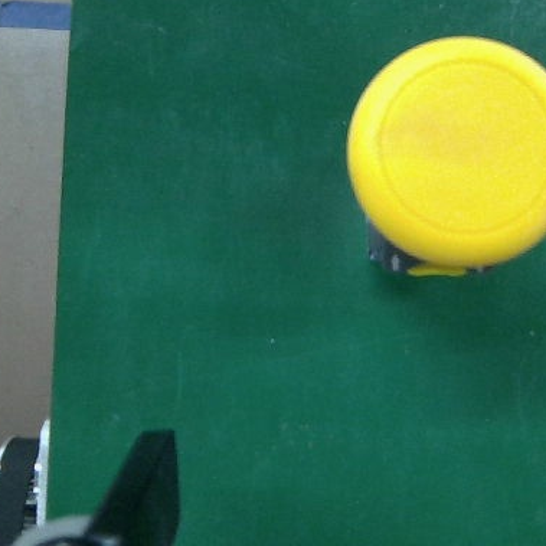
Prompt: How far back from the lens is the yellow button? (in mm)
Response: 128 millimeters.

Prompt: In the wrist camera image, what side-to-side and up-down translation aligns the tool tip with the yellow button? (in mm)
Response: Right by 14 millimeters; up by 71 millimeters.

